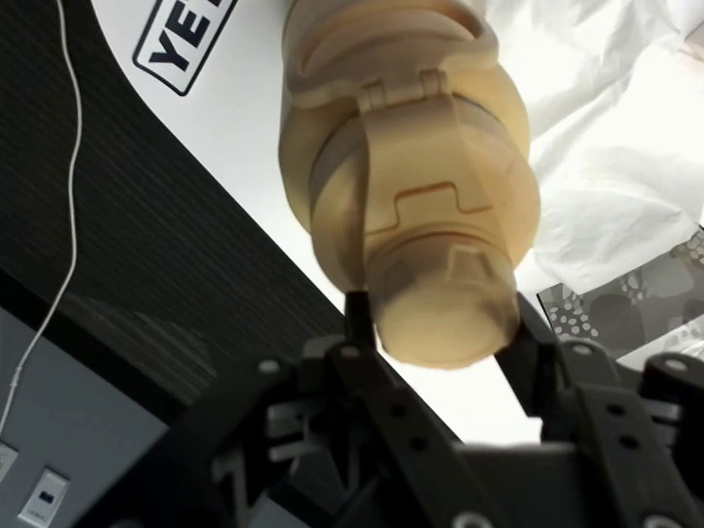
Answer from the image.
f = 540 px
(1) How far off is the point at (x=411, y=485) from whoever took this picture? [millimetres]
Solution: Approximately 77 mm.
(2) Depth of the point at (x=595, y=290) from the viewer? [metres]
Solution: Approximately 0.386 m.
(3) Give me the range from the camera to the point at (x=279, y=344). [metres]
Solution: Approximately 1.482 m.
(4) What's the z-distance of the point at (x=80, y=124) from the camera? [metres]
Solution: Approximately 1.117 m.
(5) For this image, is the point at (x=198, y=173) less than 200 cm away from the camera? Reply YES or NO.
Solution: YES.
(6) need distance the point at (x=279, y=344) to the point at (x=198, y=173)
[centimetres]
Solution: Approximately 53.6 cm.
